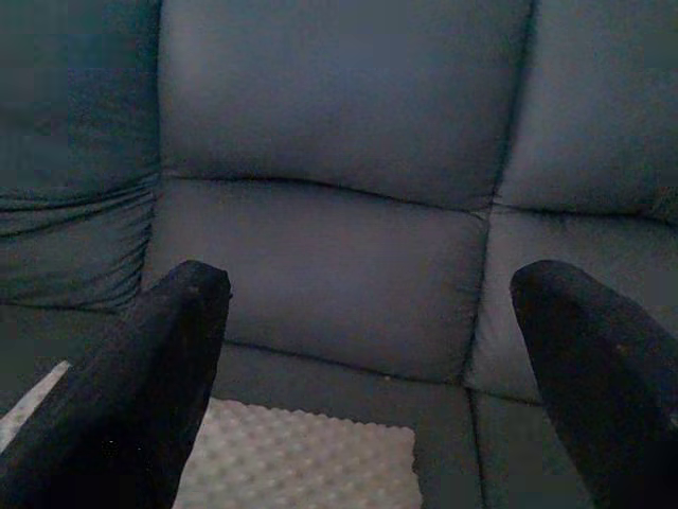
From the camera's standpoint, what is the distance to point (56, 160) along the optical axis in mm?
625

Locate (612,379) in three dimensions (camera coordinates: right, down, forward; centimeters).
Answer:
(4.2, 2.0, 6.5)

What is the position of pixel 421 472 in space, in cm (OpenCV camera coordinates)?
(9.2, 25.2, 48.0)

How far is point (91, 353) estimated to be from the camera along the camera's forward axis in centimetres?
6.4

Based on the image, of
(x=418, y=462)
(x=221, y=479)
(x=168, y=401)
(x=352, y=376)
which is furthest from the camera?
(x=352, y=376)

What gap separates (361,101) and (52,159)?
46.0 cm

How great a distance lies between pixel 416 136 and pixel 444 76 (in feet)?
0.256

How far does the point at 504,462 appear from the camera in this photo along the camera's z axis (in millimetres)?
505

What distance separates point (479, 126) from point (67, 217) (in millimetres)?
618

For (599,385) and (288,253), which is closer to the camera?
(599,385)

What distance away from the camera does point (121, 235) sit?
0.671m

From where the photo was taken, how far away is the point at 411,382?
61.2cm

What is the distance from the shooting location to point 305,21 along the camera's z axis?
536 mm

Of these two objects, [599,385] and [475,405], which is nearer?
[599,385]

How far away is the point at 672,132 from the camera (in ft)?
1.637

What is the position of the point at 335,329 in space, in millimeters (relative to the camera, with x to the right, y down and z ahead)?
(-6, 114, 611)

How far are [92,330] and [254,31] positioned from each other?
0.491 metres

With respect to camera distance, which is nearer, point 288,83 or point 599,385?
point 599,385

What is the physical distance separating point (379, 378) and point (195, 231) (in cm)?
35.0

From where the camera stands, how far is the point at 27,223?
0.648 meters

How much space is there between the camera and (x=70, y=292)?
0.666m

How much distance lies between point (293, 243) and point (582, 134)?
39.8 cm

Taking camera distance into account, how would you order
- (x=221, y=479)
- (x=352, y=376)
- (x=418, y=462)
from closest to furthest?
1. (x=221, y=479)
2. (x=418, y=462)
3. (x=352, y=376)
